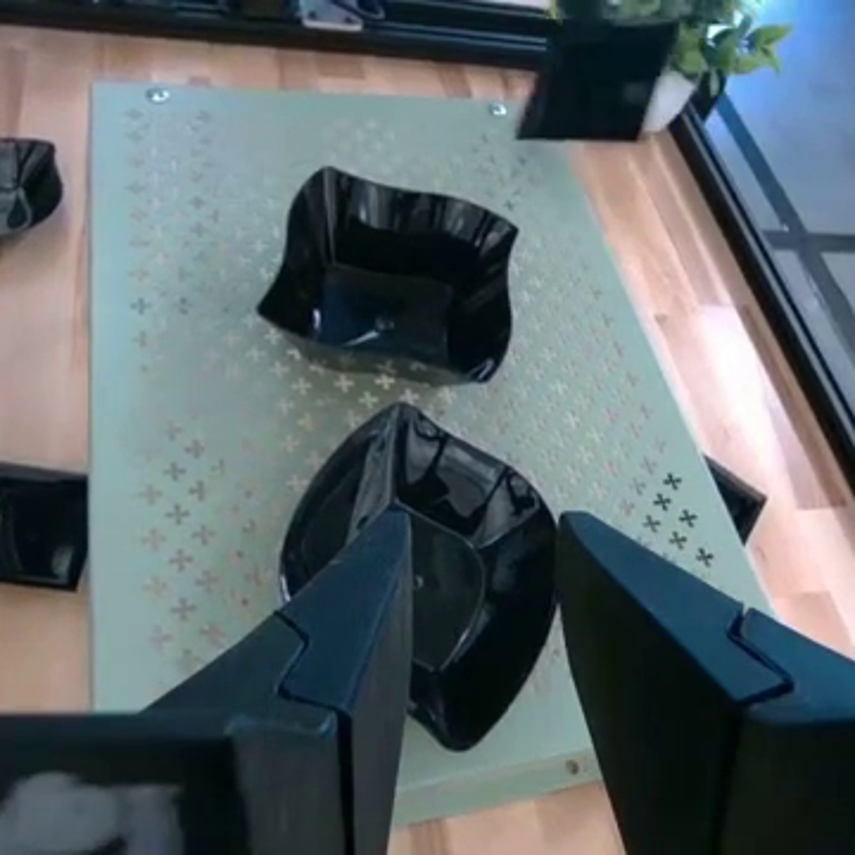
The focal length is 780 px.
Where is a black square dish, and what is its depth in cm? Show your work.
Position in the image: (22, 526)
Endpoints: (10, 582), (25, 467)
Span in pixels = √((25 - 10)² + (582 - 467)²) = 116 px
True span ≈ 6.0 cm
Distance from the camera = focal length · true span / span in pixels = 780 · 6.0 / 116 = 40.3 cm
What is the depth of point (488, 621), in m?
0.231
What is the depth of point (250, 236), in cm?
32.3
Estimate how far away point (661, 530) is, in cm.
28.9
